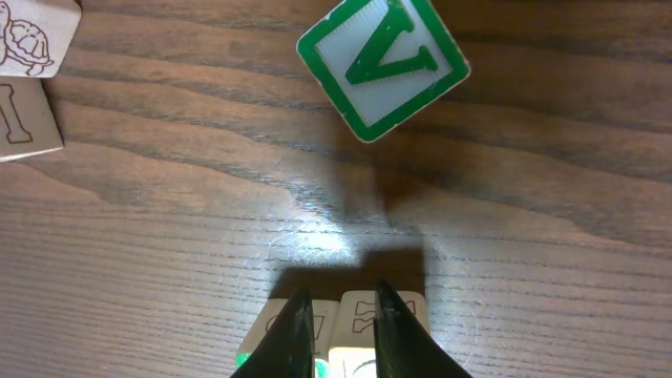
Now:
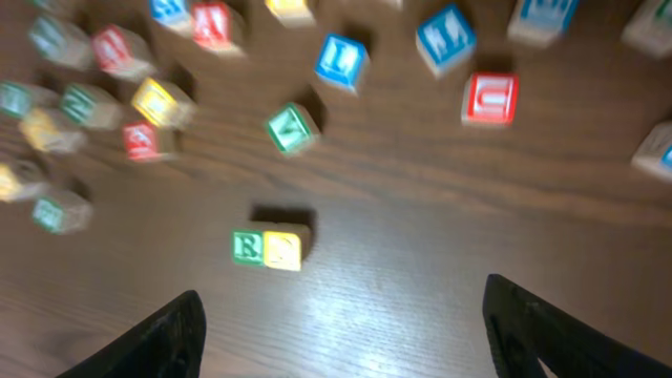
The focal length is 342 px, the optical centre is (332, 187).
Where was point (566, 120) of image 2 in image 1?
out of view
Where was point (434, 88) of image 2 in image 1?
out of view
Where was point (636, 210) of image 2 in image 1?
out of view
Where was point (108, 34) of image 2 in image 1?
out of view
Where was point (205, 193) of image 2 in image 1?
[144, 236]
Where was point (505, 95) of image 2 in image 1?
out of view
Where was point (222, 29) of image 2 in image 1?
out of view
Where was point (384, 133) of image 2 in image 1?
[647, 60]
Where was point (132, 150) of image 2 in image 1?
out of view
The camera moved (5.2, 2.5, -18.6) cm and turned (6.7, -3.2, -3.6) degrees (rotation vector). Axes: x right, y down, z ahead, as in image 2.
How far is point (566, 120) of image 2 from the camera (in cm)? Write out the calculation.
Same point in image 1: out of view, so can't triangulate
Estimated depth ≈ 24.6 cm
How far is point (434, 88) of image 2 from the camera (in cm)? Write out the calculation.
Same point in image 1: out of view, so can't triangulate
Estimated depth ≈ 26.5 cm
